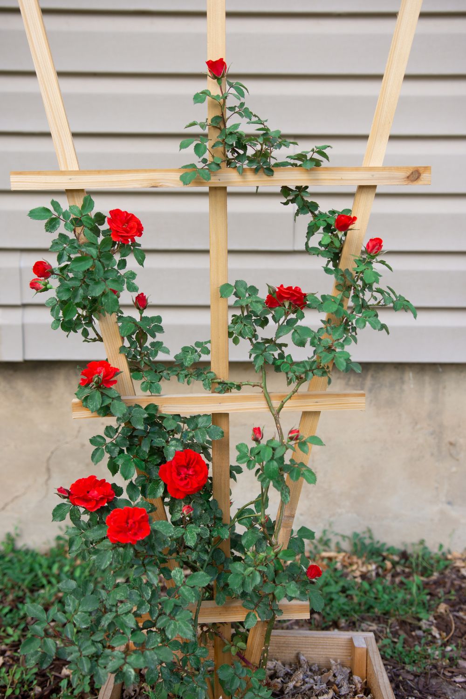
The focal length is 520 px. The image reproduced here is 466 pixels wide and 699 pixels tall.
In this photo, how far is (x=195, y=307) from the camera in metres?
2.31

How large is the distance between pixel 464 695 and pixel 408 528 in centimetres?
82

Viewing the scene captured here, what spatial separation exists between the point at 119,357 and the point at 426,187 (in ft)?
5.28

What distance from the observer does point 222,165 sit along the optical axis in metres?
1.26

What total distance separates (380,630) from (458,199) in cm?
184

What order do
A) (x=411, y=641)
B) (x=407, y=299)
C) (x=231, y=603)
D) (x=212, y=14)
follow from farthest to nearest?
(x=407, y=299) > (x=411, y=641) > (x=231, y=603) > (x=212, y=14)

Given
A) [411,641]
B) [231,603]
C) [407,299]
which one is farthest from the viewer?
[407,299]

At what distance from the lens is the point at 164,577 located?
1.31m

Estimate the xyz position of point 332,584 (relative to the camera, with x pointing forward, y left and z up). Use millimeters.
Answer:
(2209, -427, -1006)

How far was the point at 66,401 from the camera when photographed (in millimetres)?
2389

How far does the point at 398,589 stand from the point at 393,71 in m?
2.03

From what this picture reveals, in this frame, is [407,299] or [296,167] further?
[407,299]

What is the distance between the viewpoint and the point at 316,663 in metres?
1.66

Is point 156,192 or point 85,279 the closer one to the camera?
point 85,279

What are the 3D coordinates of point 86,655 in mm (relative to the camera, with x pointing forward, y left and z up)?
(1154, 327, -685)

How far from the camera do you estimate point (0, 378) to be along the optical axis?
2.37 metres

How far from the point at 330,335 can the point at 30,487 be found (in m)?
1.82

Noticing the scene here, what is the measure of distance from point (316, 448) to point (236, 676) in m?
1.20

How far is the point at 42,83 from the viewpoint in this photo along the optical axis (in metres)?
1.21

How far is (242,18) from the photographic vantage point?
212cm

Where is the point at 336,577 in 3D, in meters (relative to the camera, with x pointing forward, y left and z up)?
(2.29, -0.46, -1.01)

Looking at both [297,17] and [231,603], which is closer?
[231,603]

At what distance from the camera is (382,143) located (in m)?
1.27
